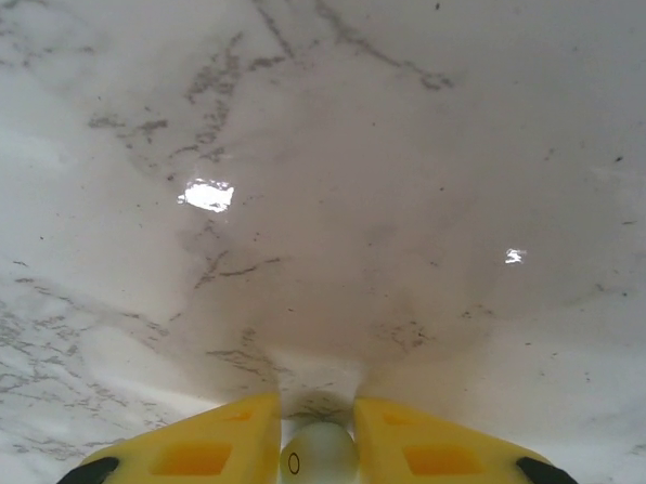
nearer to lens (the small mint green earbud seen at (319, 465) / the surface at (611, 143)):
The surface at (611, 143)
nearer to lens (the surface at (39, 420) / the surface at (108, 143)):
The surface at (108, 143)
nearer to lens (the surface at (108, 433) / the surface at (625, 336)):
The surface at (625, 336)
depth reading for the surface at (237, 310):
0.080 metres
